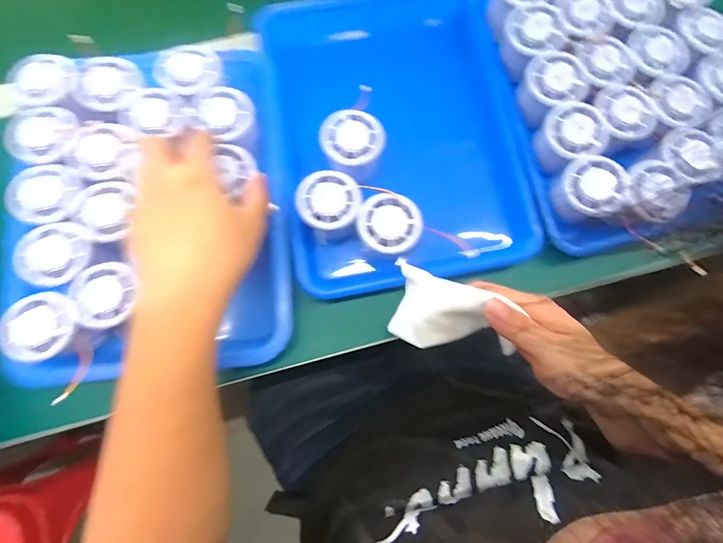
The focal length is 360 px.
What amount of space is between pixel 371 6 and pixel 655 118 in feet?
1.05

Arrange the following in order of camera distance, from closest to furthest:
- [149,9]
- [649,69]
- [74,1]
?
[649,69]
[74,1]
[149,9]

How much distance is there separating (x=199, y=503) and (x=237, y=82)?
376 mm

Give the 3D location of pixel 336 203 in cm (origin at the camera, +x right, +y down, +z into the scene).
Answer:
(-2.3, -6.3, 34.0)

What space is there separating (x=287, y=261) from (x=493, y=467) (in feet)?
0.88

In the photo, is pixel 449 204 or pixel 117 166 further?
pixel 449 204

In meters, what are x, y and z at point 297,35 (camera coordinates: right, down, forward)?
(-0.072, -0.265, 0.409)

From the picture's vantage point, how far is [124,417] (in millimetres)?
245

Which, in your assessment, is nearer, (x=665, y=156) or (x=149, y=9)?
(x=665, y=156)

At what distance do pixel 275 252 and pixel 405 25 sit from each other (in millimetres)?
298

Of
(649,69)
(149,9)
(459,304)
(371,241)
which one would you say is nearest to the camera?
(459,304)

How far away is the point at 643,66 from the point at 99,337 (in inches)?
22.99

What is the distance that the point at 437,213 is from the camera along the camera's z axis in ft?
1.57

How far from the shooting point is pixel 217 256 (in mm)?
265

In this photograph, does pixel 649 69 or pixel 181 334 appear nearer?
pixel 181 334

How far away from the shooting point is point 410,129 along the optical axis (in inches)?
18.00

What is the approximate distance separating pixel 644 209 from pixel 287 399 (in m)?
0.45

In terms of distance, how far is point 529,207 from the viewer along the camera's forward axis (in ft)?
1.23

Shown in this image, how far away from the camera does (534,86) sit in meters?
0.36

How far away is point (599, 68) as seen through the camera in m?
0.36

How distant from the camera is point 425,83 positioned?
426 millimetres

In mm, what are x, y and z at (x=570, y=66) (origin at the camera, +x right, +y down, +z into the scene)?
(206, -201, 358)

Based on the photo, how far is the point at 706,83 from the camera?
36.0 cm
